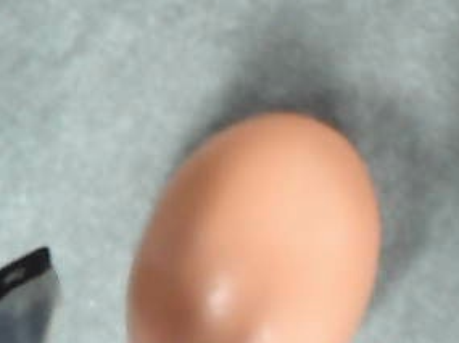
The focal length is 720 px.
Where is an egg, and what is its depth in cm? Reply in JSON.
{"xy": [255, 269], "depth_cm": 12.1}
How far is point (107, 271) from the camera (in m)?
0.162
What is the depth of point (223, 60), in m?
0.156
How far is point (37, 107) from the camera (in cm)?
16.2
